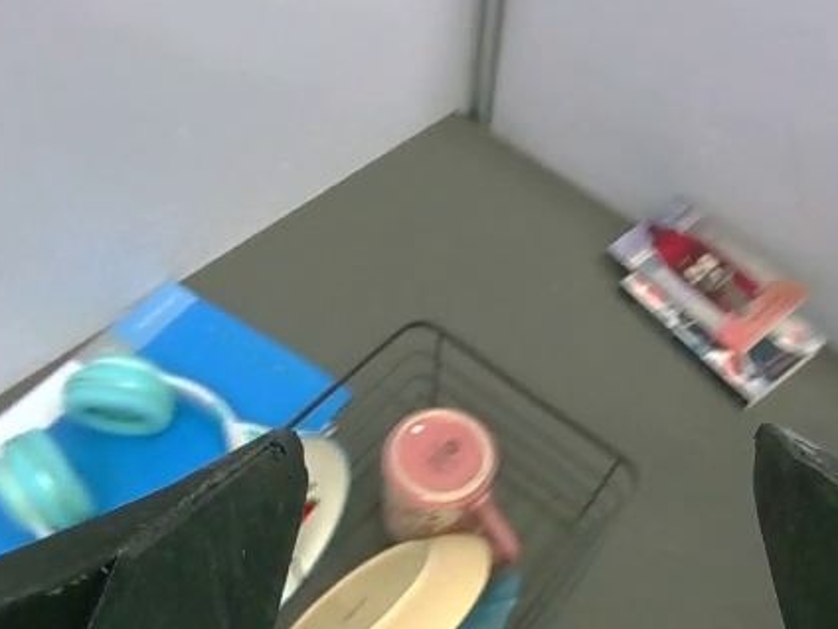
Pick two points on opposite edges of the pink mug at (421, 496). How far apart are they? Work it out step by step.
Real size ≈ 9.2 cm
Edges: (383, 506), (493, 480)
Apparent size = √((493 − 383)² + (506 − 480)²) = 113 px
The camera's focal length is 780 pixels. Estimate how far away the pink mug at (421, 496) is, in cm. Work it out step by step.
Distance = focal length × real size ÷ apparent size = 780 × 9.2 ÷ 113 = 63.5 cm
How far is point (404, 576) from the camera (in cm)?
52.1
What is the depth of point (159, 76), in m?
0.668
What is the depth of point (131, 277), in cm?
77.4
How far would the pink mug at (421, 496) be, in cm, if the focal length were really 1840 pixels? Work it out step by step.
Distance = focal length × real size ÷ apparent size = 1840 × 9.2 ÷ 113 = 149.8 cm
